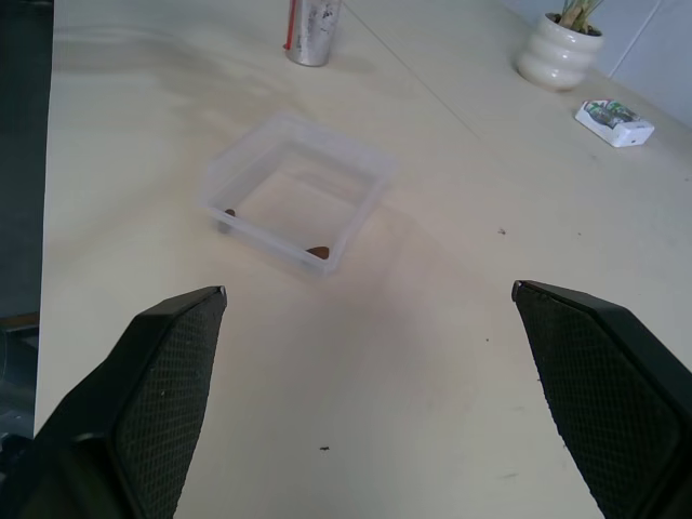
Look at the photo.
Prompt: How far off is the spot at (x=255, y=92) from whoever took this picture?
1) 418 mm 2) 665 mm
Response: 1

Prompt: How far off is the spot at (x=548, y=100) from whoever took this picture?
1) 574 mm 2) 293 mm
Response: 1

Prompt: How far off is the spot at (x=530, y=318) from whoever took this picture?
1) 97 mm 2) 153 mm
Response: 1

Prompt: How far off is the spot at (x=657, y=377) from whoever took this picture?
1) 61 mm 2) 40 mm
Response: 1

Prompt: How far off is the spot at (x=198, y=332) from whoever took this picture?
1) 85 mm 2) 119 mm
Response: 1

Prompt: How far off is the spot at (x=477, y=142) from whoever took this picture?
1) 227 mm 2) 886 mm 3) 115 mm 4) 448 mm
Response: 4

